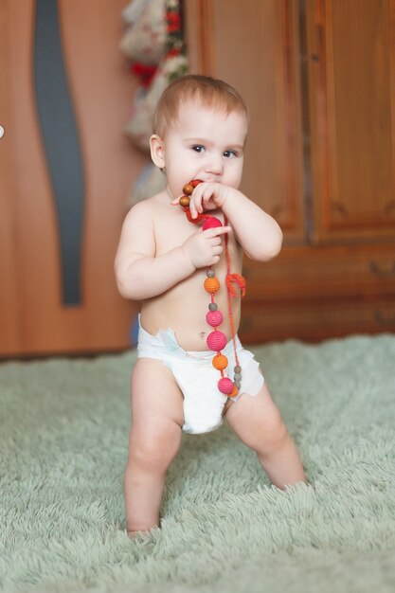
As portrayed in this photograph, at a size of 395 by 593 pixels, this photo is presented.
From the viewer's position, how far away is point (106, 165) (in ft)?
8.52

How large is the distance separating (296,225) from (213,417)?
138 centimetres

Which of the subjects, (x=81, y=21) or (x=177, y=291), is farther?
(x=81, y=21)

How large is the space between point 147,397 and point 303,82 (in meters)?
1.57

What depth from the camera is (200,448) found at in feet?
3.99

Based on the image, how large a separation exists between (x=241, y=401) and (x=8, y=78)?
6.44 feet

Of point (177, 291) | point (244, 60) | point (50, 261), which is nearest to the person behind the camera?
point (177, 291)

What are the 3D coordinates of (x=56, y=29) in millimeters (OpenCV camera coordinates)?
(-529, -999, 2518)

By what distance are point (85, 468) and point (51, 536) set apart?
0.85ft

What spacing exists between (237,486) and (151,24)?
1.72 m

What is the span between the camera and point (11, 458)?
1170mm

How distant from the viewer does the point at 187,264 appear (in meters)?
0.91

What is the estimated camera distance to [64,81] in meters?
2.53

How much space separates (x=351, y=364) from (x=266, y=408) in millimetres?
849

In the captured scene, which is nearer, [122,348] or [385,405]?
[385,405]

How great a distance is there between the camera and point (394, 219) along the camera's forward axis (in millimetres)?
2311

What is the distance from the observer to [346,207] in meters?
2.27

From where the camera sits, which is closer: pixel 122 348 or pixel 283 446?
pixel 283 446

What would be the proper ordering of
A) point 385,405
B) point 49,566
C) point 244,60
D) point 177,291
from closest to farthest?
1. point 49,566
2. point 177,291
3. point 385,405
4. point 244,60

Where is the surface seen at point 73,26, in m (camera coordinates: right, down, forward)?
(-0.47, -1.02, 2.53)

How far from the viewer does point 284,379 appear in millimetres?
1663

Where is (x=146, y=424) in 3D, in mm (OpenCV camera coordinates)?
(-69, 174, 913)

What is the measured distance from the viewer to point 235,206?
0.94m
